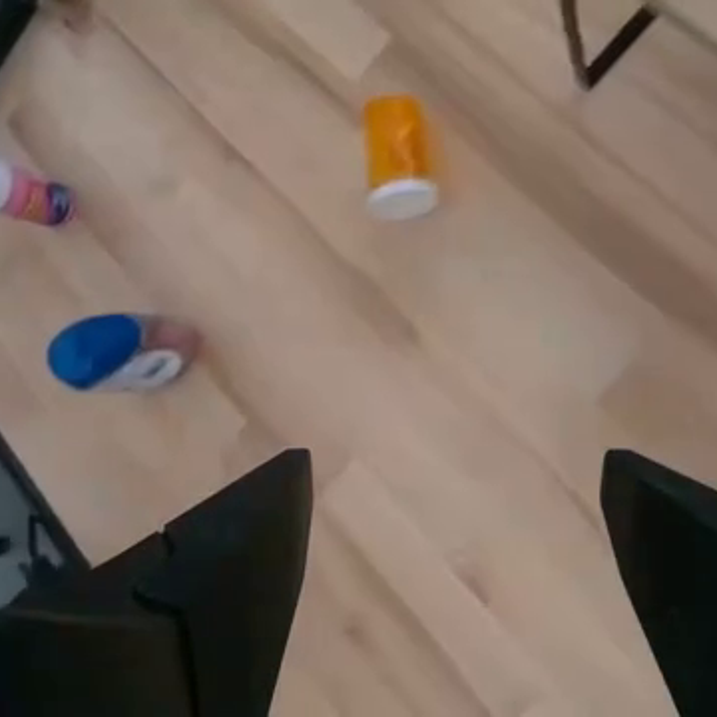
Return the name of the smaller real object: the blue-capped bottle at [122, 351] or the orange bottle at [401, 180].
The orange bottle
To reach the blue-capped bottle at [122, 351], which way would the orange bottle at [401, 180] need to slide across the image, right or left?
Left
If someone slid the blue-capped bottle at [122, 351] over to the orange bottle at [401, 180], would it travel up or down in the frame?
Up
